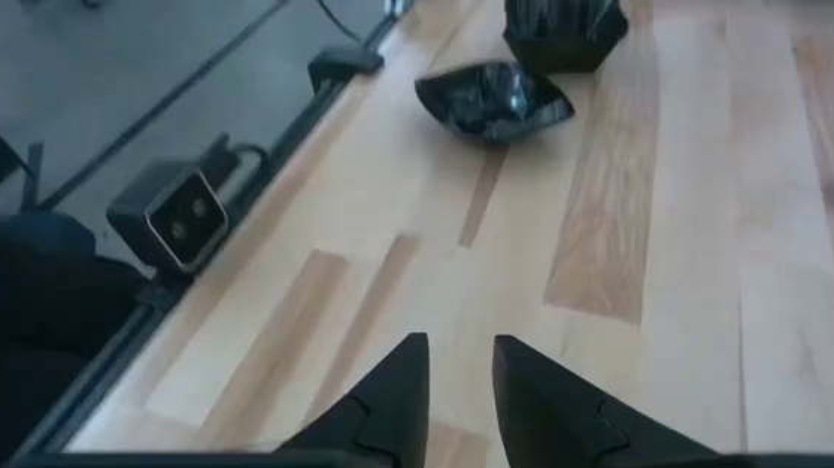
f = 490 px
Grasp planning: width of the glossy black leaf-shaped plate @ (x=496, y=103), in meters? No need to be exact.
I'd estimate 0.08 meters.

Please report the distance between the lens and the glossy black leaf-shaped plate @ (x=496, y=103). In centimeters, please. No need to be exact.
32 centimeters or so.

